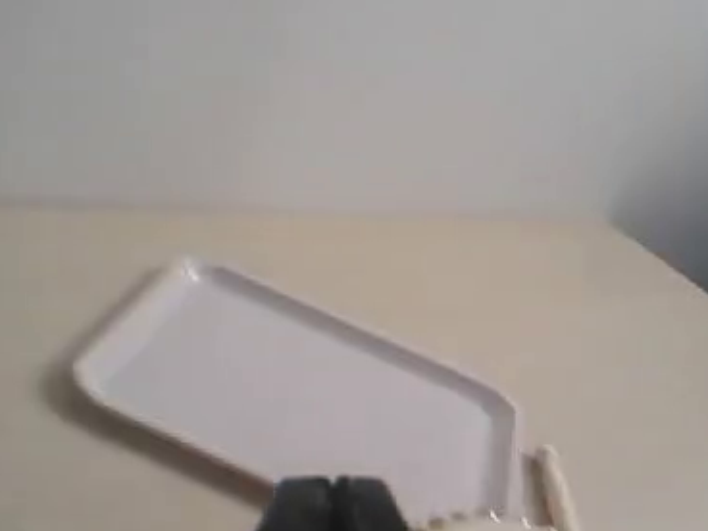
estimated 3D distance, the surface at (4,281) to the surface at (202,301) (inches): 5
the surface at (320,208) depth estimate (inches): 31
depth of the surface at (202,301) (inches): 24
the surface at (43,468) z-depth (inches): 17
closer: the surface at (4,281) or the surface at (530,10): surface at (4,281)
